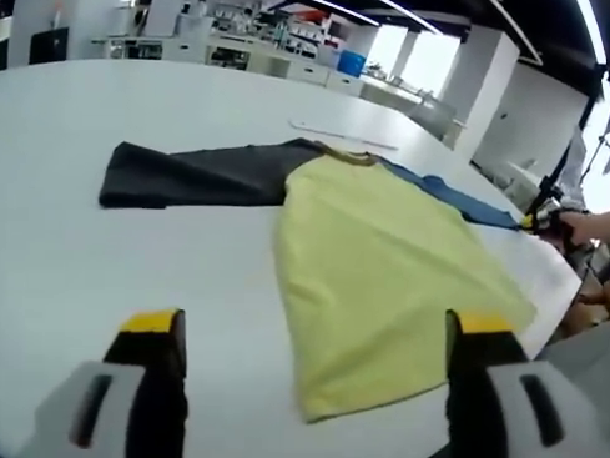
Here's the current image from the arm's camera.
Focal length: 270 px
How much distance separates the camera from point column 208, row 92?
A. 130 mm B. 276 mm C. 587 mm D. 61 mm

C

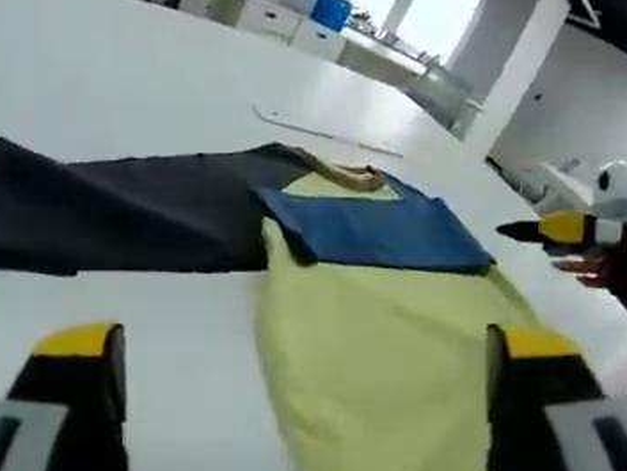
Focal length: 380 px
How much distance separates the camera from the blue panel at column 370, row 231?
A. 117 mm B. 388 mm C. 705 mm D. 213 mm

B

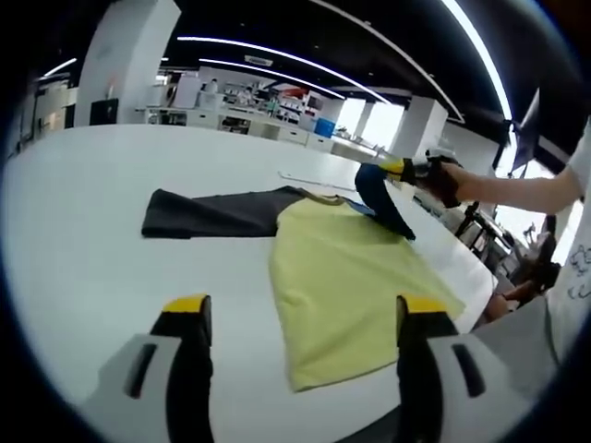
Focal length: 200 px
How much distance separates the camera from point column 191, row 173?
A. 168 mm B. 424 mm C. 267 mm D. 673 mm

B

